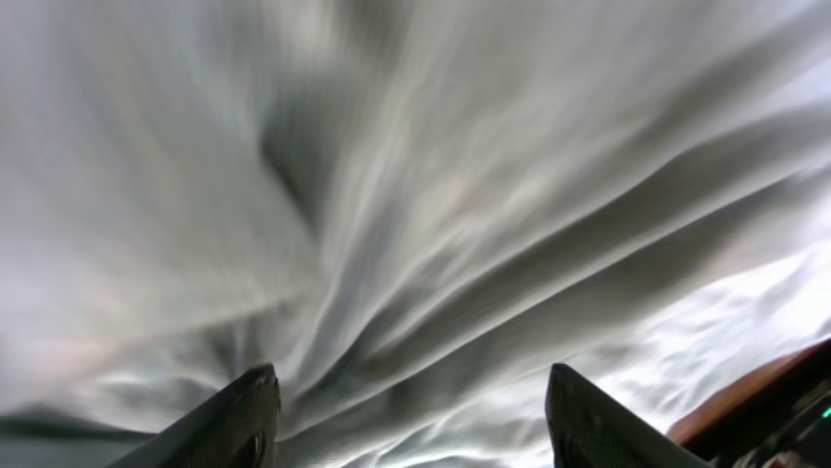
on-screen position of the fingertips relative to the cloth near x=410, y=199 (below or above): Below.
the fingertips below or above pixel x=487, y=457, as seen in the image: Above.
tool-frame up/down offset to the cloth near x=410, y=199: 35 mm up.
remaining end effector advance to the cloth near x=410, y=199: 23 mm.
